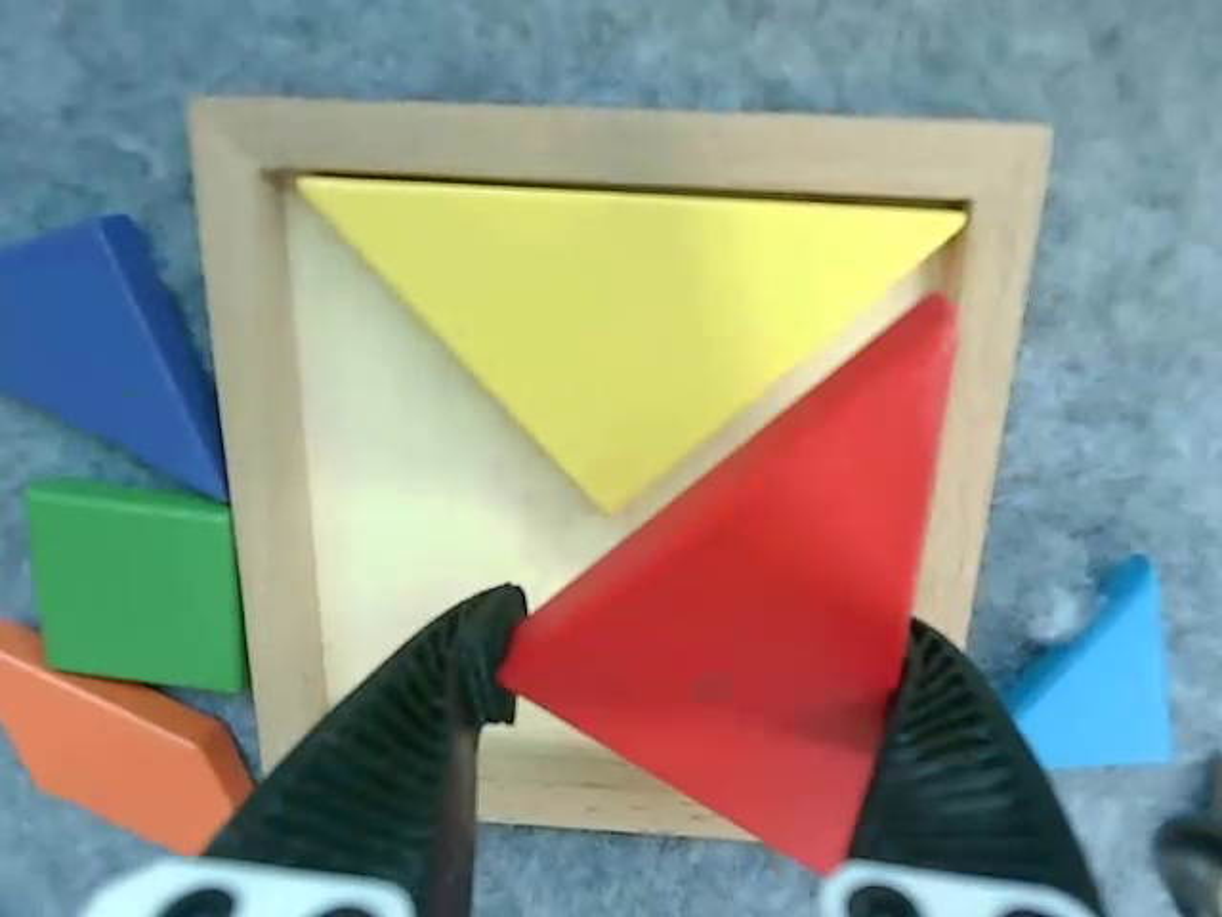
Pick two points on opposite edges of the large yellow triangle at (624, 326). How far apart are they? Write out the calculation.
True size ≈ 4.9 cm
Endpoints: (616, 509), (631, 194)
Size in the image = √((631 − 616)² + (509 − 194)²) = 315 px
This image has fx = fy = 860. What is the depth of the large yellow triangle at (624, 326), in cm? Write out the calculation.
Distance = focal length × true size ÷ size in the image = 860 × 4.9 ÷ 315 = 13.4 cm
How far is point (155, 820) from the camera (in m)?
0.166
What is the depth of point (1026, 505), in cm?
14.3
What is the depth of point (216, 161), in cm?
12.9
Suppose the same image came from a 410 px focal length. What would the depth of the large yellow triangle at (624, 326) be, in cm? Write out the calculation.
Distance = focal length × true size ÷ size in the image = 410 × 4.9 ÷ 315 = 6.4 cm
